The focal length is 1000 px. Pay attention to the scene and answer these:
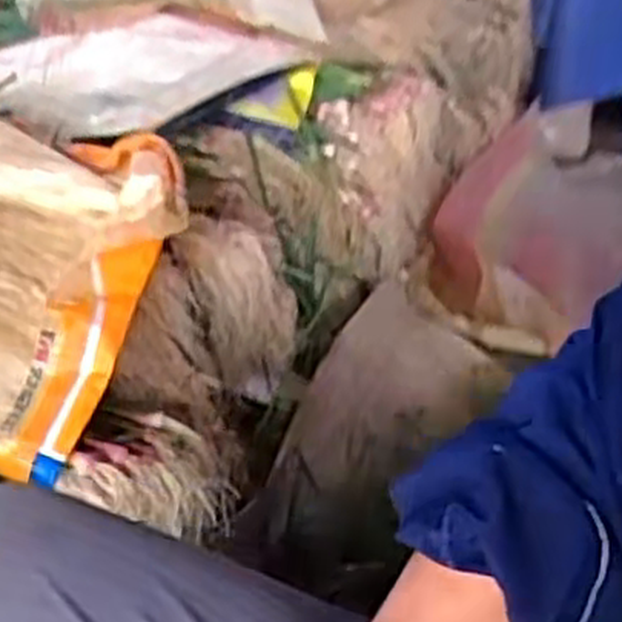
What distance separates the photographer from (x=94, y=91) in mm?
1317

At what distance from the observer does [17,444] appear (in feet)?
2.500

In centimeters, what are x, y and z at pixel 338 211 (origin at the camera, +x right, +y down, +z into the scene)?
(3.4, -12.9, 131.1)

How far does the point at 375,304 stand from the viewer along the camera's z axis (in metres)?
1.333

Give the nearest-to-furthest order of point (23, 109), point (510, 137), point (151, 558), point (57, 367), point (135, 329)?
1. point (151, 558)
2. point (57, 367)
3. point (135, 329)
4. point (23, 109)
5. point (510, 137)

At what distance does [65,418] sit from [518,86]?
4.899 ft

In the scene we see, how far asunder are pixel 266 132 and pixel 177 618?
3.043 ft

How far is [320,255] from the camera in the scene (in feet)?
4.259

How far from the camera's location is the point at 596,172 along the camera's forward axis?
219.8 cm

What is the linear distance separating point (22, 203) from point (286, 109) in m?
0.456

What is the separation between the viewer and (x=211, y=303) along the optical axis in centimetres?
101.7

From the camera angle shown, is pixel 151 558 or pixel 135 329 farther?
pixel 135 329

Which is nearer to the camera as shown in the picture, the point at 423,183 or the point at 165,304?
the point at 165,304

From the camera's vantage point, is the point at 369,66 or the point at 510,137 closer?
the point at 369,66

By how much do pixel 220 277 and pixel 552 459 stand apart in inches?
26.63

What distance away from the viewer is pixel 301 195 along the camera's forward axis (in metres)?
1.288

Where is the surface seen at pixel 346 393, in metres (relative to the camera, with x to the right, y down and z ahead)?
(0.043, 0.103, 1.251)

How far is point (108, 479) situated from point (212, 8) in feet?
2.497

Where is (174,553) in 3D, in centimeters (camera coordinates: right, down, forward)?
(-6.3, 11.1, 45.3)

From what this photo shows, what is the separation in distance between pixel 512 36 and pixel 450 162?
1.521ft

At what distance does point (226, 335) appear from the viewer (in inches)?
40.83

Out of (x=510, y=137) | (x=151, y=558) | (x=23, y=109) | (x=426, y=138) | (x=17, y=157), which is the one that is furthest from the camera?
(x=510, y=137)

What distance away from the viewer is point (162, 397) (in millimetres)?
909
